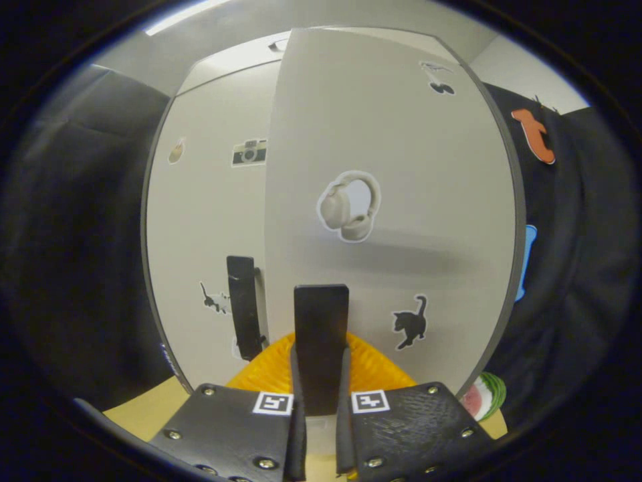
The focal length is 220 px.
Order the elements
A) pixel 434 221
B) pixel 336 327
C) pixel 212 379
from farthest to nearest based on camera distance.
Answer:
pixel 212 379
pixel 434 221
pixel 336 327

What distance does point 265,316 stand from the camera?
238 mm

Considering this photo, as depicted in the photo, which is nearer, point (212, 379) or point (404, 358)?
point (404, 358)

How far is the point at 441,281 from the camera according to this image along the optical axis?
0.490 ft

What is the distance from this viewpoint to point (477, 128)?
0.135 m

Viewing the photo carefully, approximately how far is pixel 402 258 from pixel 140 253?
1.321ft

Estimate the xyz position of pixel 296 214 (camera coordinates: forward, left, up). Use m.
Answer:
(0.160, 0.018, 0.023)

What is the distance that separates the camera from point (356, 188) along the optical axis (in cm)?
15.4

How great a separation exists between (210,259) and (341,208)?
19.0 cm

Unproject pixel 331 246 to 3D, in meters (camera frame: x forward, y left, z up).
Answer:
(0.157, -0.008, -0.004)

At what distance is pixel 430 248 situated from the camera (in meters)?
0.149

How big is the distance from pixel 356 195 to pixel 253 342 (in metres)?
0.204

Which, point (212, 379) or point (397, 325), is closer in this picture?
point (397, 325)

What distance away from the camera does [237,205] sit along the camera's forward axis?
23.5cm

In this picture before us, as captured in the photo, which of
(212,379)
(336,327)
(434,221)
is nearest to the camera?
(336,327)

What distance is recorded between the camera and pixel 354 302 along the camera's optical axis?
0.156 m

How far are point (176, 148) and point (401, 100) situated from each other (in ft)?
1.043

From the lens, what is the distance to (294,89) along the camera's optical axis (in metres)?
0.162

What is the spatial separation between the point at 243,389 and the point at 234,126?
30.6cm

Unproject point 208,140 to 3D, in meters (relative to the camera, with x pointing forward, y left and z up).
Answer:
(0.240, 0.155, 0.159)

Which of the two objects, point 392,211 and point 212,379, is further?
point 212,379

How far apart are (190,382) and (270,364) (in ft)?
1.363

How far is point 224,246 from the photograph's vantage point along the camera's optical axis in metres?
0.242
